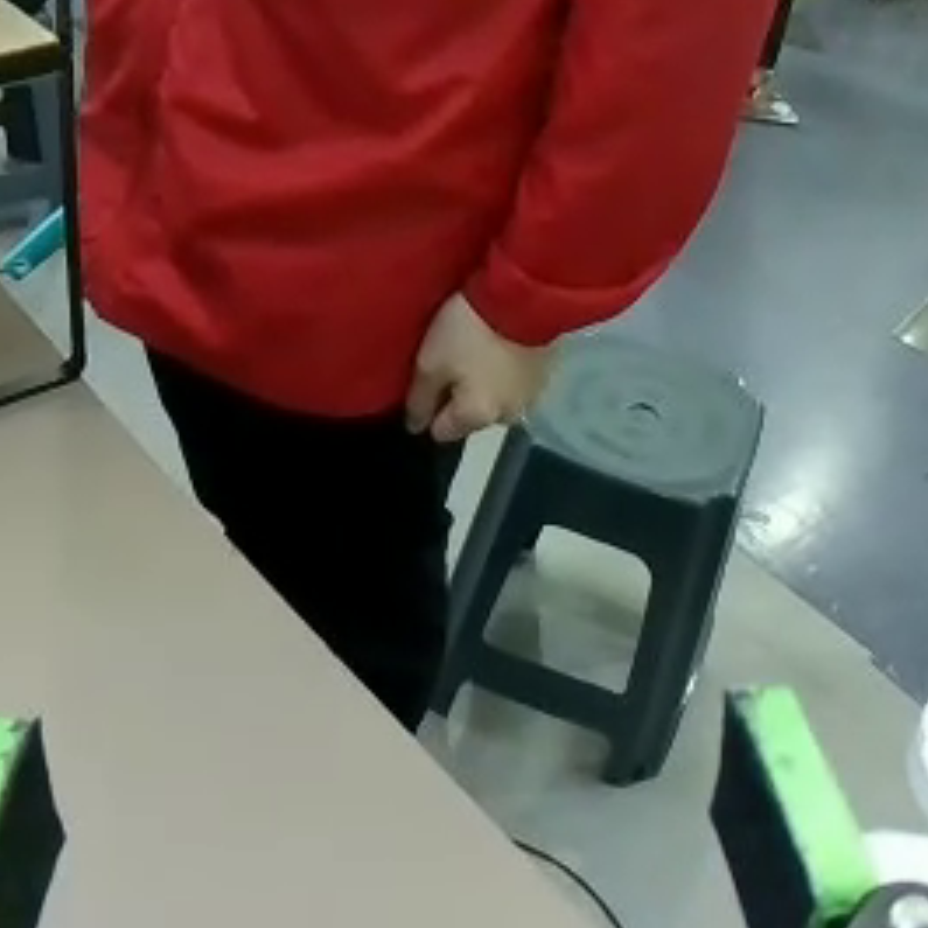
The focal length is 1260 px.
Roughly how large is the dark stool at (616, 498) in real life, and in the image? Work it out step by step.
Physical size ≈ 42.6 cm
Endpoints: (546, 713), (665, 354)
Size in pixels = √((665 - 546)² + (713 - 354)²) = 378 px
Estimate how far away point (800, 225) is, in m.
2.56
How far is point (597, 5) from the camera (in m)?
0.60
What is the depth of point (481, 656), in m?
1.35
